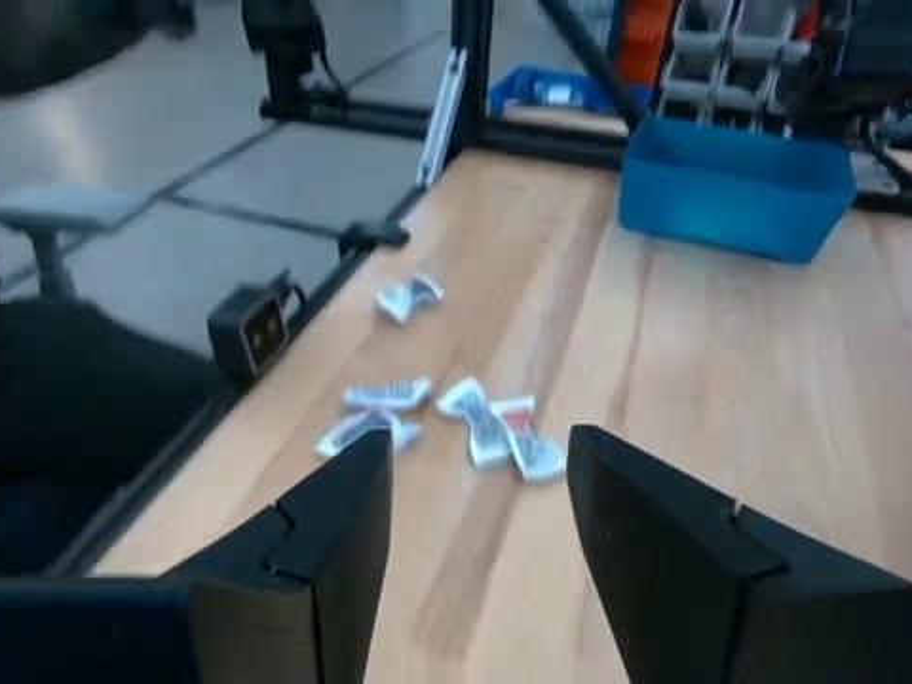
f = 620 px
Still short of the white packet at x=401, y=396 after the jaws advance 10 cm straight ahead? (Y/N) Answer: Y
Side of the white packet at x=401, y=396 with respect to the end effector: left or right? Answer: Left
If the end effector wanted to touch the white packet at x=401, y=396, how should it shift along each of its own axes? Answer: 2.3 cm to the left, 11.4 cm down and 26.0 cm forward
